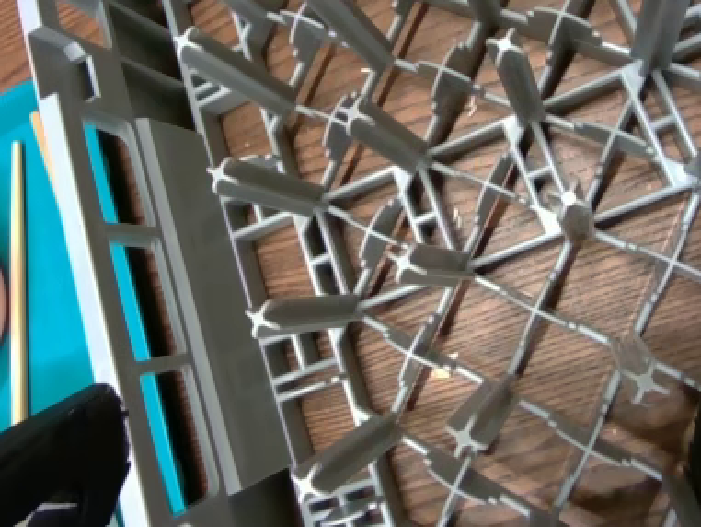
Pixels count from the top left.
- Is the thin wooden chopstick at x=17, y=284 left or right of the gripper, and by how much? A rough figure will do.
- left 22 cm
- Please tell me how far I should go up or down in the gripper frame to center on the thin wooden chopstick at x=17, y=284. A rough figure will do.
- down 11 cm
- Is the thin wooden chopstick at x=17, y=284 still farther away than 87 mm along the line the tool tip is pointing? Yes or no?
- yes
